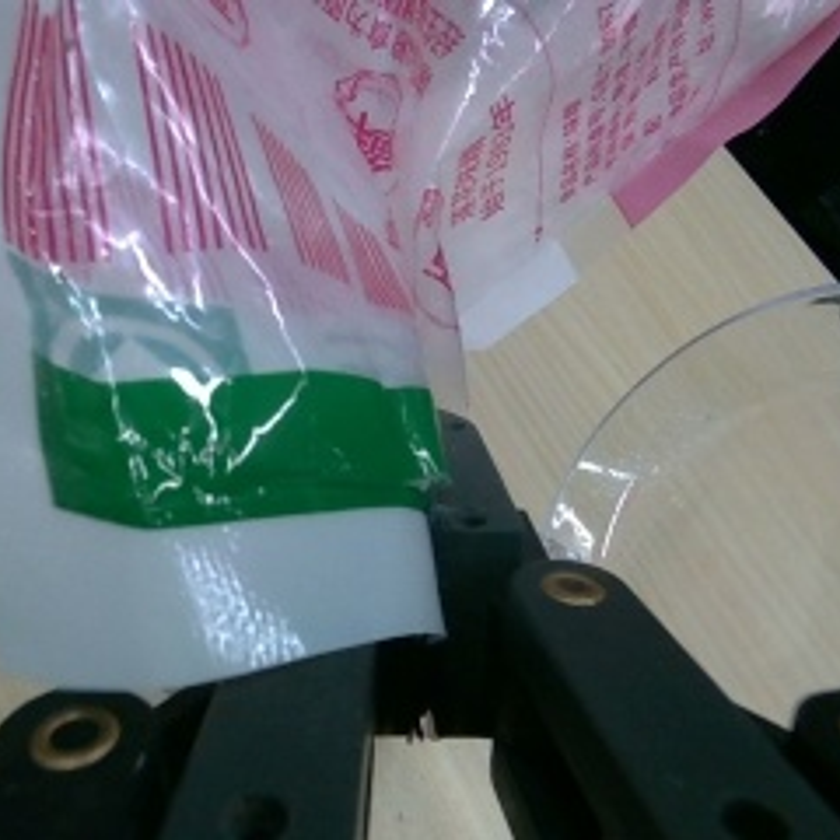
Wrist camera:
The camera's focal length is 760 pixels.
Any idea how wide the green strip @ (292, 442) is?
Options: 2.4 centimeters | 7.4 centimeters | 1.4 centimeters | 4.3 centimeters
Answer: 1.4 centimeters
